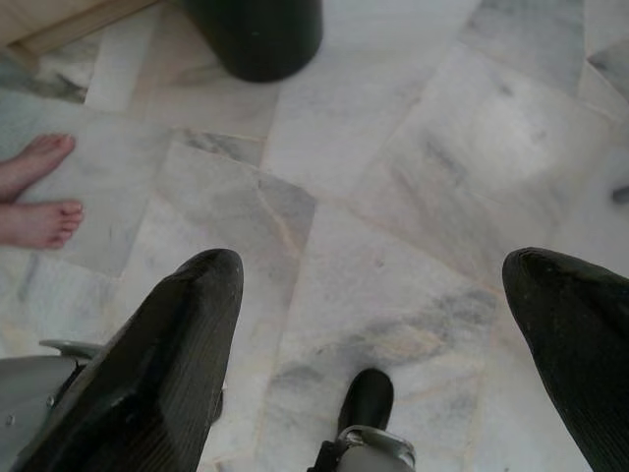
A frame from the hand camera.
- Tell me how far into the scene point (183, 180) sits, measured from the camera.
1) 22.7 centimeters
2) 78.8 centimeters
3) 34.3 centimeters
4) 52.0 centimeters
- 2
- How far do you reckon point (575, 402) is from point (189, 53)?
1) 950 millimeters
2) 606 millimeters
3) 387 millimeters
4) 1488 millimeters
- 1
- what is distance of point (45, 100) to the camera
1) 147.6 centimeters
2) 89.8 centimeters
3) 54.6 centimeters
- 2
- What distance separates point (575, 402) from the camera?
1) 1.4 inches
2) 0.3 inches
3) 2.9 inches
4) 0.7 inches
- 3
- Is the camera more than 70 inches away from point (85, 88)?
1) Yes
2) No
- 2
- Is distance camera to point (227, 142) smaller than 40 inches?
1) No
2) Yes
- 2
